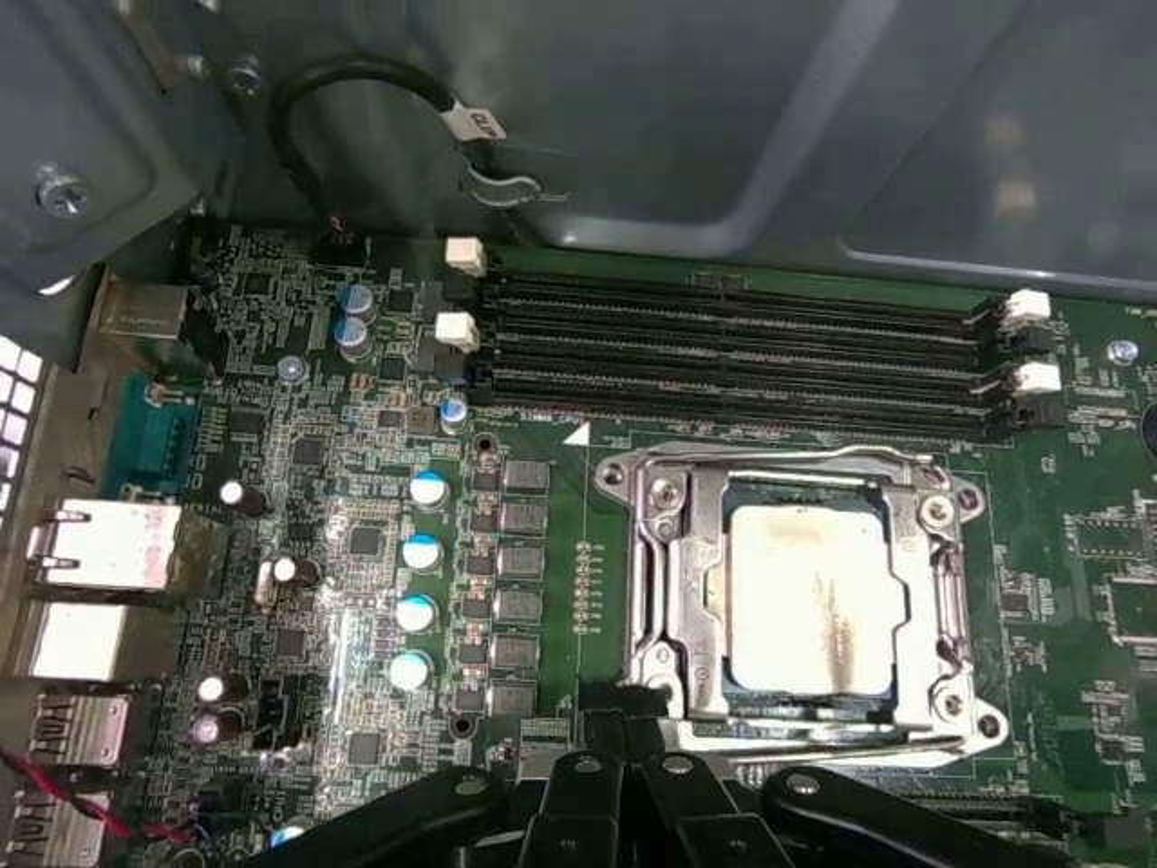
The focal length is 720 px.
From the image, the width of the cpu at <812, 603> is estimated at 4.5 centimeters.
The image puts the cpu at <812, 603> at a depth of 17.0 centimeters.
